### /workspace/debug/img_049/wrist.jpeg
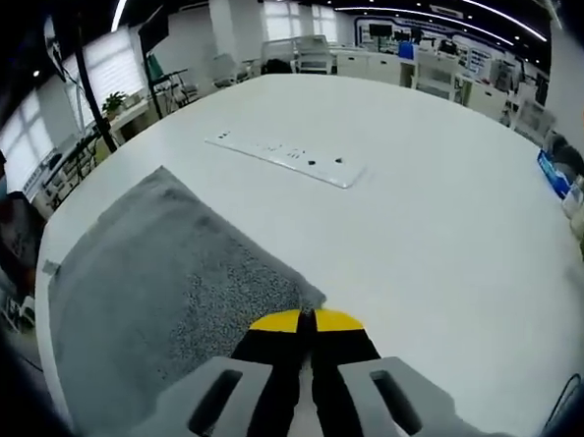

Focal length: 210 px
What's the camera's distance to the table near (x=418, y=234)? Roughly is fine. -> Depth: 7 in.
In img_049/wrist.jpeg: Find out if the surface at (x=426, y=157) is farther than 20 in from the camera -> no
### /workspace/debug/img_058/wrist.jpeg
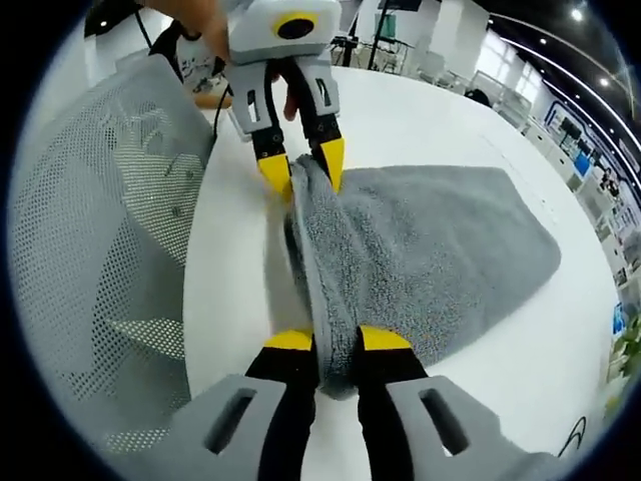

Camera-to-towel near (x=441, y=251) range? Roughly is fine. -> Roughly 6 in from the viewpoint.
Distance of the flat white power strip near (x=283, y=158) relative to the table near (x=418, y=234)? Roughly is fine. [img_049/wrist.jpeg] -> Best guess: 8 in.
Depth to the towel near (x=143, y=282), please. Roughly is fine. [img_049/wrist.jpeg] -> The towel near (x=143, y=282) sits about 6 in away.
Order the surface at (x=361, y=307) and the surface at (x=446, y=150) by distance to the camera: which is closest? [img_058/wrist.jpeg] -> That's the surface at (x=361, y=307).
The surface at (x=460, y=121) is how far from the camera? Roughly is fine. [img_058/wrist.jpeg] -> Around 16 in.
